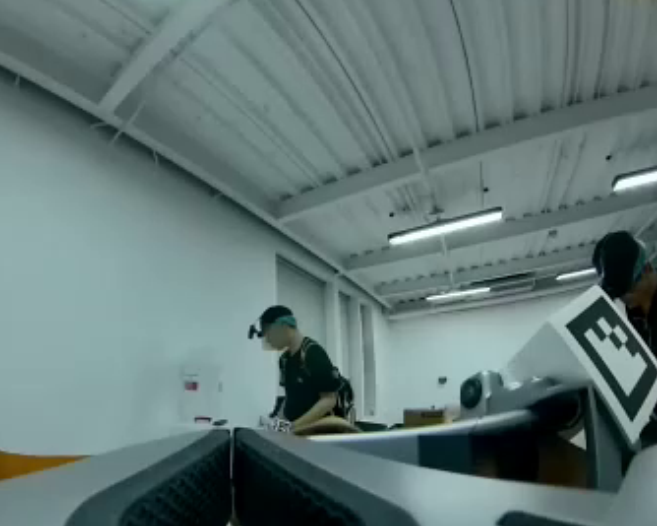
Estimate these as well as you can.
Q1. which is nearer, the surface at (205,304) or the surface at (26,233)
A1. the surface at (26,233)

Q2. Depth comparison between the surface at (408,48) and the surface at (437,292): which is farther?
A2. the surface at (437,292)

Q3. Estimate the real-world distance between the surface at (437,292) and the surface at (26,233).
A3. 5.50 meters

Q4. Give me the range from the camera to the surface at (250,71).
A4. 1.71 meters

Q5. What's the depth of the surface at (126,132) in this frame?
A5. 1.65 meters

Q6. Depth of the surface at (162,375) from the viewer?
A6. 1.65 meters

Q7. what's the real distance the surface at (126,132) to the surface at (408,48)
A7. 1.92 meters

